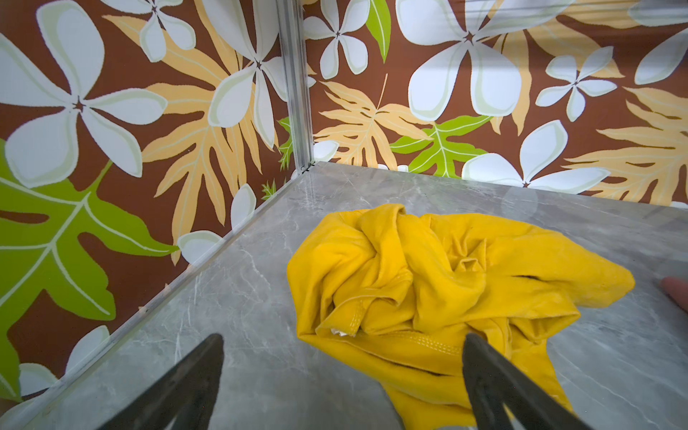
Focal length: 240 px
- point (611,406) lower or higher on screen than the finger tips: lower
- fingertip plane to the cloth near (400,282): 7.1 cm
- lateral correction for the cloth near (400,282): right
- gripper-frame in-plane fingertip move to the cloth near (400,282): right by 4.2 cm, down by 3.1 cm
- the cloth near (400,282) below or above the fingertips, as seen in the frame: above
